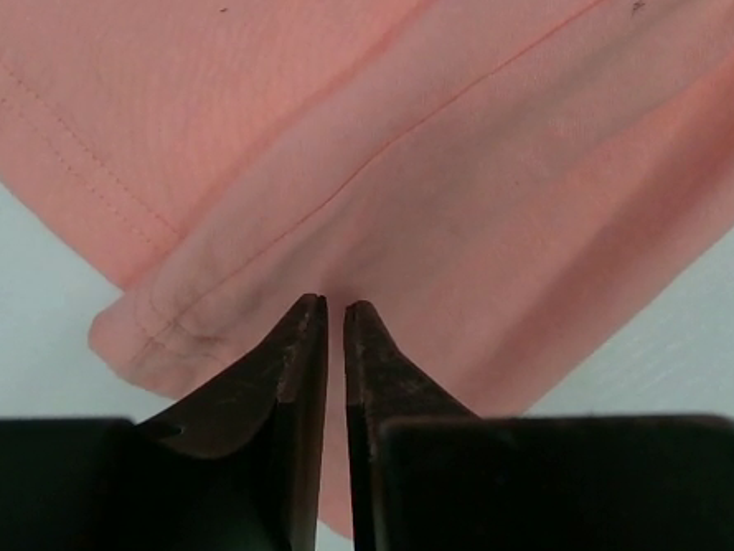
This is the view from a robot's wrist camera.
depth reading for the spot at pixel (413, 127) (m): 0.15
distance camera to the spot at pixel (174, 334) (m): 0.17
spatial distance the spot at pixel (269, 289) to the spot at pixel (548, 170) (m): 0.08
the spot at pixel (548, 170) depth (m): 0.16
